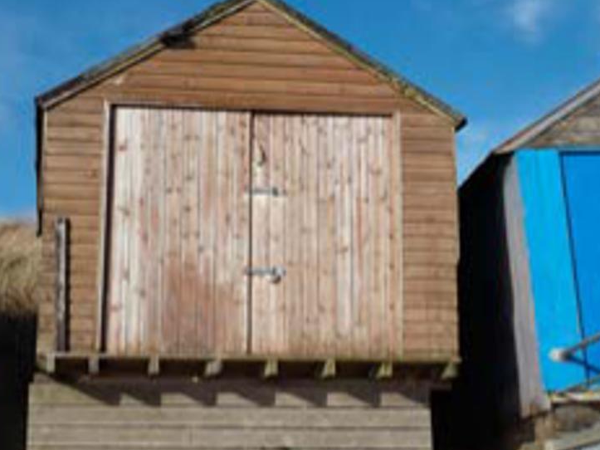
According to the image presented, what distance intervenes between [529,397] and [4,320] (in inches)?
501

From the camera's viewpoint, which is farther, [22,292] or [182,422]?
[22,292]

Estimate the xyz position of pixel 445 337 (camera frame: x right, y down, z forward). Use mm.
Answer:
(1663, 1288, 14417)

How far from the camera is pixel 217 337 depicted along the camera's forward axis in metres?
14.1

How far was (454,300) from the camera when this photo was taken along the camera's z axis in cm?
1451

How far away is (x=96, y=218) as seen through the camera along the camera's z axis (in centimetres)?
1415

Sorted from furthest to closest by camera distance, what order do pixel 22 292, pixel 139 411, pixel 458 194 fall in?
pixel 22 292 > pixel 458 194 > pixel 139 411

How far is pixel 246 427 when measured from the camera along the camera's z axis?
45.8 ft

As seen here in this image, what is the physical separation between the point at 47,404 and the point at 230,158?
3.48 meters

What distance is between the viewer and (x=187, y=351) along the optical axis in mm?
13981

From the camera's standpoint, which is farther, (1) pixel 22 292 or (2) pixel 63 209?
(1) pixel 22 292

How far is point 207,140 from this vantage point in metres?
14.6

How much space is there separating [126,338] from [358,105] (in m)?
3.90

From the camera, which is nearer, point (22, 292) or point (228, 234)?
point (228, 234)

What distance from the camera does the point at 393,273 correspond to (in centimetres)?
1456

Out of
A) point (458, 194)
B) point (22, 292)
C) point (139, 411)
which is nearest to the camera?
point (139, 411)

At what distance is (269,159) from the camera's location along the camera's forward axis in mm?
14716

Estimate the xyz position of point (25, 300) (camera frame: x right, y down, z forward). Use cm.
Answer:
(-541, 148, 2468)

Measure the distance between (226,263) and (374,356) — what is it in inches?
78.1

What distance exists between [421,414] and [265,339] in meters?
1.96

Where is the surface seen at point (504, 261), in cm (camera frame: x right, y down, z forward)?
(257, 45, 1580)

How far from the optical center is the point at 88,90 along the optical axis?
1451 centimetres

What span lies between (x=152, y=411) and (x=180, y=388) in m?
0.41
